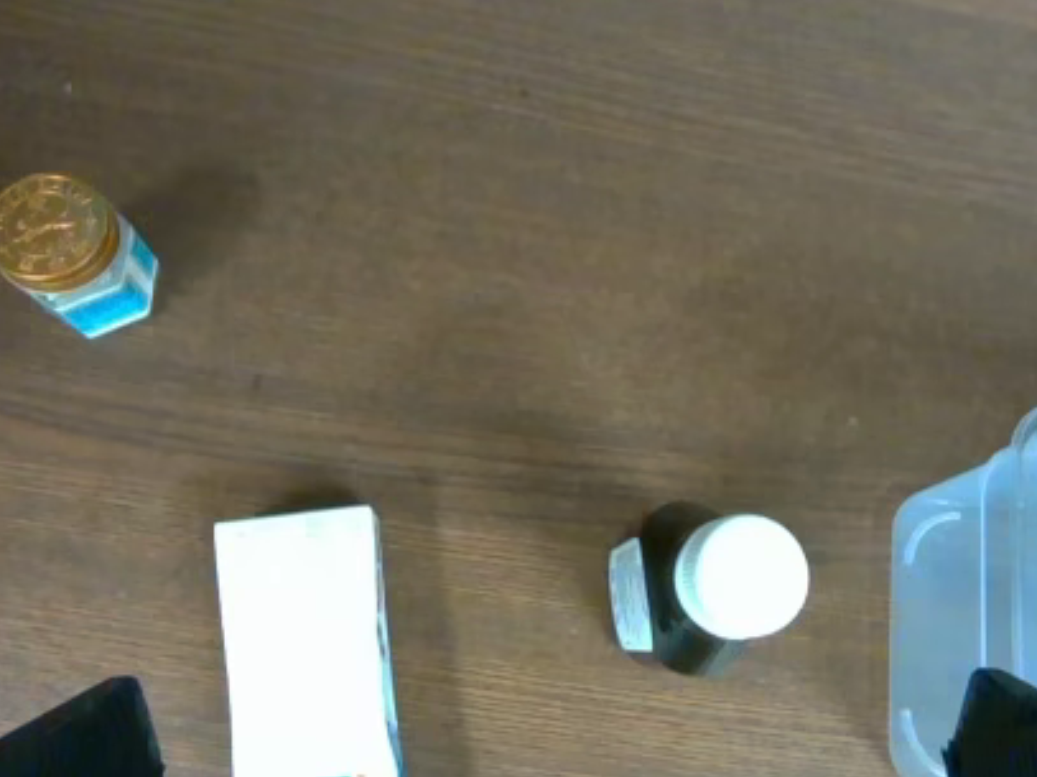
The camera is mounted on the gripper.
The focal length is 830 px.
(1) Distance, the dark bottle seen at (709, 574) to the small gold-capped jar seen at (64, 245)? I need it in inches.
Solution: 9.0 in
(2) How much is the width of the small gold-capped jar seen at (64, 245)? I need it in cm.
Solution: 3.9 cm
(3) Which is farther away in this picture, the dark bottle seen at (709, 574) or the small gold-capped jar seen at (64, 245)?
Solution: the small gold-capped jar
